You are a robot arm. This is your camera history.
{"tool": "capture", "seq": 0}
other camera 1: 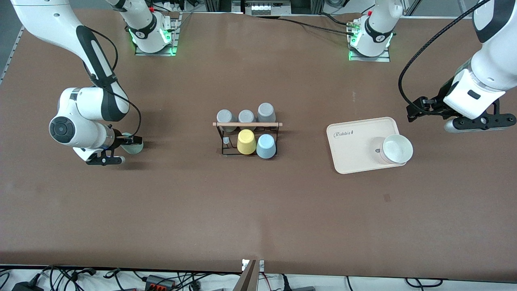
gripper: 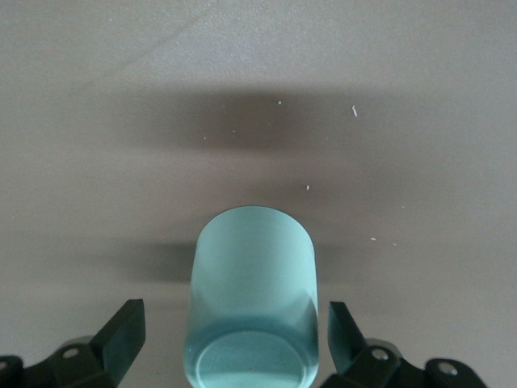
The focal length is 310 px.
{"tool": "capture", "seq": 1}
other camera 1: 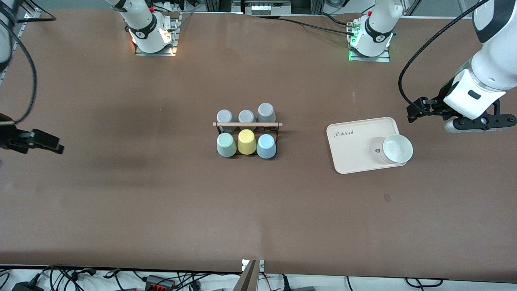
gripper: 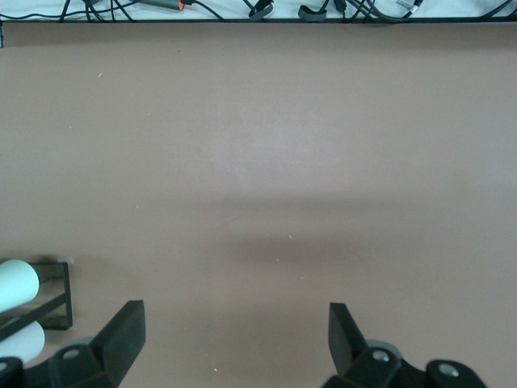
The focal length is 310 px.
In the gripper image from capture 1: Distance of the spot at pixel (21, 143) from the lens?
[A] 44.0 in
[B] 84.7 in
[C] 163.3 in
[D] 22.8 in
D
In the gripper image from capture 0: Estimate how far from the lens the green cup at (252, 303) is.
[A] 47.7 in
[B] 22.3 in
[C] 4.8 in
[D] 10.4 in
C
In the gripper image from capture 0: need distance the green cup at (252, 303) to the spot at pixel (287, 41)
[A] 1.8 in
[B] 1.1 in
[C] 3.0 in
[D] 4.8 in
D
